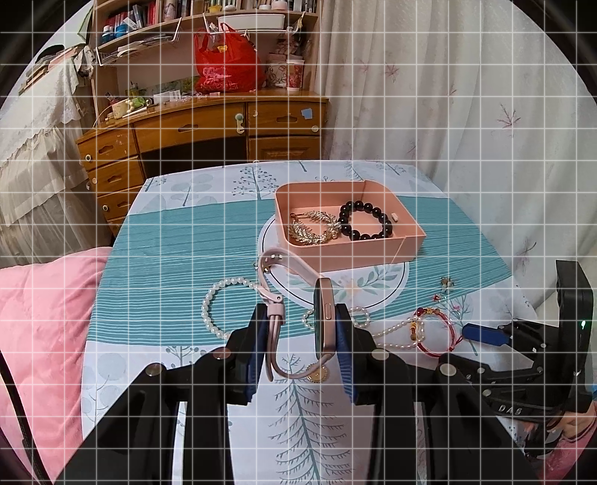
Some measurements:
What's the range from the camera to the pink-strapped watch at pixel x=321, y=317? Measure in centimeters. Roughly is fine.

11

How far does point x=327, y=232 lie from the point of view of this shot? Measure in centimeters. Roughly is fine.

30

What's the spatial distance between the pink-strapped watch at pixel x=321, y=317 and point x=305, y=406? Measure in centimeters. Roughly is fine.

12

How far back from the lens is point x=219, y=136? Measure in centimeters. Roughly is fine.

83

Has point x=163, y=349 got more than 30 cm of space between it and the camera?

no

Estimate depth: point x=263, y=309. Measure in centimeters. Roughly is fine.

11

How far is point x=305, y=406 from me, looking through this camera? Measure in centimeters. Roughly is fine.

17

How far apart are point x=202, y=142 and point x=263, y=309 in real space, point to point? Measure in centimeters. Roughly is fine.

96

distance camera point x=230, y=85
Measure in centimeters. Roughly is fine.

81

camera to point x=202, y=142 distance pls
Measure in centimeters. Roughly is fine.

84

